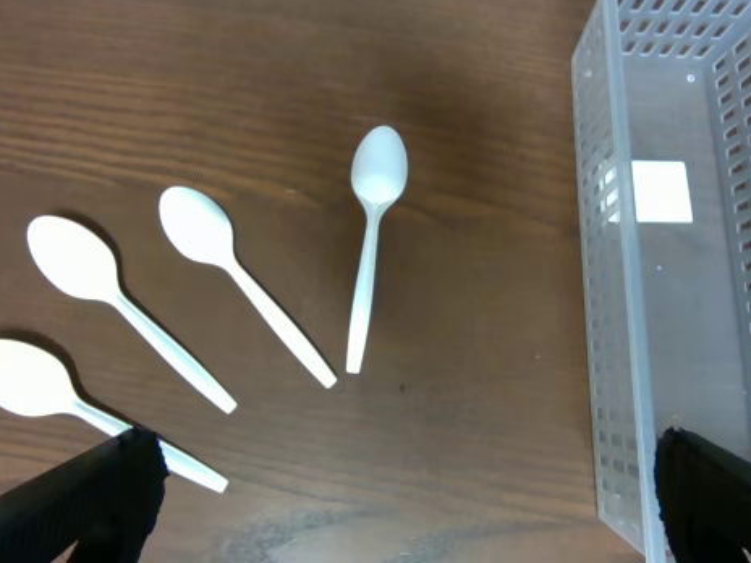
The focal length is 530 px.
<question>Dragging the white spoon at (73,258) to the left in the image: toward the centre or away from the centre?</question>
<answer>Away from the centre</answer>
<question>Someone who gets it wrong says the white spoon at (73,258) is on which side of the gripper in the camera view, left or right?</question>
<answer>Right</answer>
<question>From which side should air be blown at the white container at (740,353) to move it away from the photo's middle, left or right?</question>
<answer>Left</answer>
